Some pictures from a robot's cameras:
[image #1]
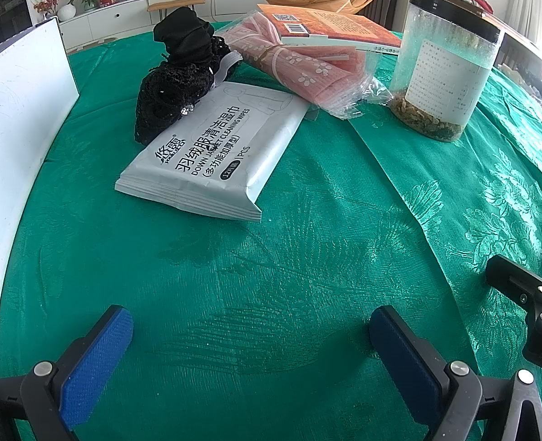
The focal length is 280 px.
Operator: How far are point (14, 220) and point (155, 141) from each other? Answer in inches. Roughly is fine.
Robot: 4
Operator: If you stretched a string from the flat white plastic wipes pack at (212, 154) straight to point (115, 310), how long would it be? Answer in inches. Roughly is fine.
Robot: 4
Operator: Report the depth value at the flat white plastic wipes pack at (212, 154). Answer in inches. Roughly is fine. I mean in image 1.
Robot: 6
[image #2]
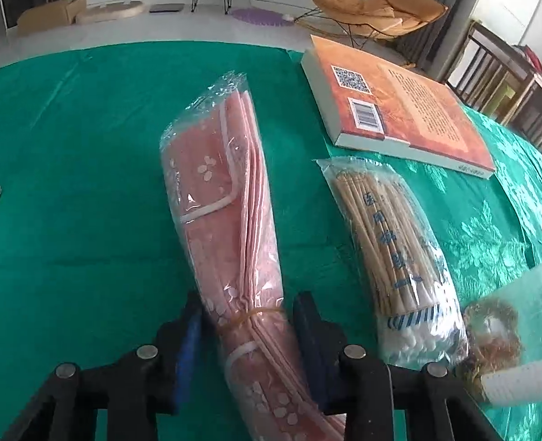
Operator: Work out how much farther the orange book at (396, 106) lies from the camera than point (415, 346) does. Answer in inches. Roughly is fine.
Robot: 4
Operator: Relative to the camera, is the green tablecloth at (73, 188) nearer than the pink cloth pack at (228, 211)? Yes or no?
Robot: No
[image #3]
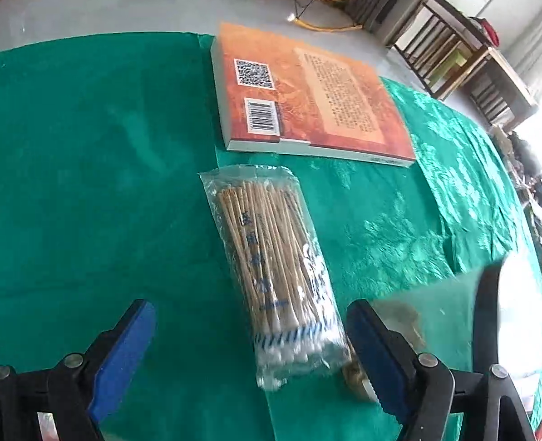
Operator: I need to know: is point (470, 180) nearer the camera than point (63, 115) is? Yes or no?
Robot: No
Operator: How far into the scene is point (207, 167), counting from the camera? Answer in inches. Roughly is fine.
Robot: 8
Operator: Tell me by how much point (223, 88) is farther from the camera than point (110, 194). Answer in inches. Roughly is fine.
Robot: 2
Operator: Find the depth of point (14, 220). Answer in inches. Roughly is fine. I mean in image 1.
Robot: 5
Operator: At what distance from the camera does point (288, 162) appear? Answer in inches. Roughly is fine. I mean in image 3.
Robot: 9
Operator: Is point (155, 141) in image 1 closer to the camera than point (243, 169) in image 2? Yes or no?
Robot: No
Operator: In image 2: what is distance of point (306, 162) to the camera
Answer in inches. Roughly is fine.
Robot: 7
